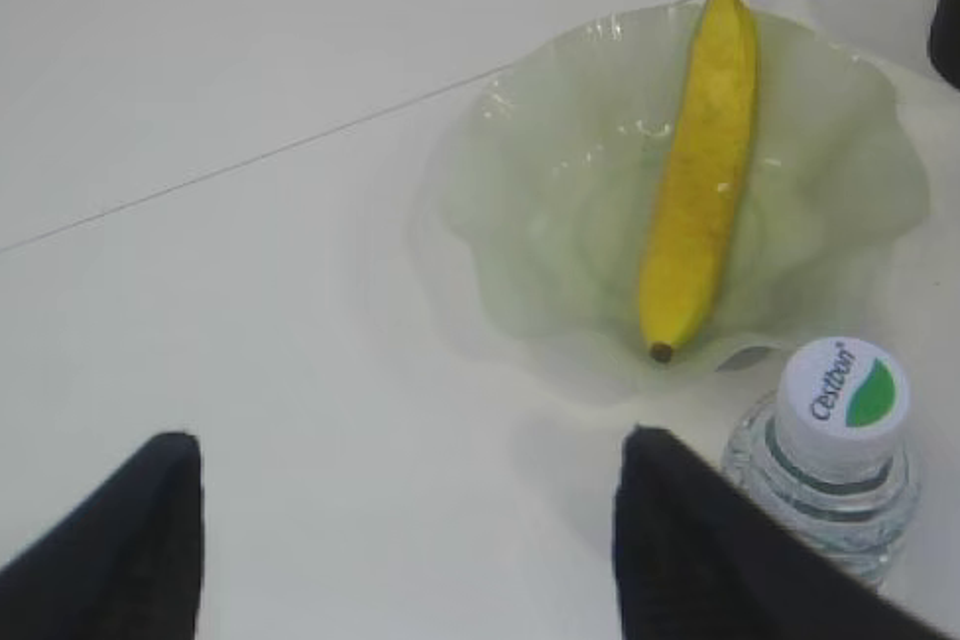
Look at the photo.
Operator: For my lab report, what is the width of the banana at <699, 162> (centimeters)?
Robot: 3.8 centimeters.
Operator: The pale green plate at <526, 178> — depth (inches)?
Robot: 20.4 inches.
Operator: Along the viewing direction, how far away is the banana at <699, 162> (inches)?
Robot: 18.9 inches.
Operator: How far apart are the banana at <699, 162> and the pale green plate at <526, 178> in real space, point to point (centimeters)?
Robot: 8.9 centimeters.
